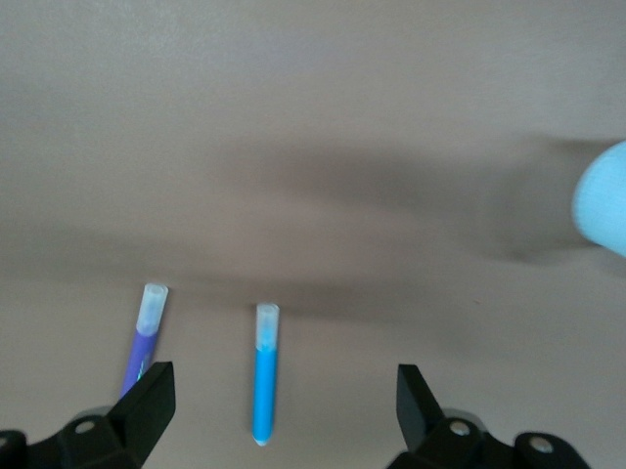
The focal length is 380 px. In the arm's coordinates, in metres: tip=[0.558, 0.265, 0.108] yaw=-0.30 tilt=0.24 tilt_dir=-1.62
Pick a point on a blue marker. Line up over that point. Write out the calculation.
Blue marker: at (265, 376)
Going straight down, the gripper lands at: (289, 266)
Gap right in the picture: about -0.021 m
Gap up in the picture: about -0.089 m
Picture right, in the arm's axes = (cos(yaw), sin(yaw)) = (cos(-0.30), sin(-0.30)) = (0.955, -0.296)
Picture up, in the arm's axes = (-sin(yaw), cos(yaw)) = (0.296, 0.955)
Move = gap right * picture right + gap up * picture up = -0.021 * (0.955, -0.296) + (-0.089) * (0.296, 0.955) = (-0.046, -0.079) m
Goal = tip + move = (0.558, 0.265) + (-0.046, -0.079) = (0.512, 0.186) m
Length of the move = sqrt((-0.046)^2 + (-0.079)^2) = 0.091 m
Lined up before the move (within 0.02 m)? 0.091 >= 0.02, so no
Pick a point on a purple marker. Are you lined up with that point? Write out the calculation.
Purple marker: at (146, 336)
Going straight down, the gripper lands at: (289, 266)
Gap right in the picture: about -0.104 m
Gap up in the picture: about -0.047 m
Picture right, in the arm's axes = (cos(yaw), sin(yaw)) = (cos(-0.30), sin(-0.30)) = (0.955, -0.296)
Picture up, in the arm's axes = (-sin(yaw), cos(yaw)) = (0.296, 0.955)
Move = gap right * picture right + gap up * picture up = -0.104 * (0.955, -0.296) + (-0.047) * (0.296, 0.955) = (-0.113, -0.014) m
Goal = tip + move = (0.558, 0.265) + (-0.113, -0.014) = (0.445, 0.251) m
Length of the move = sqrt((-0.113)^2 + (-0.014)^2) = 0.114 m
Lined up (within 0.02 m)? 0.114 >= 0.02, so no
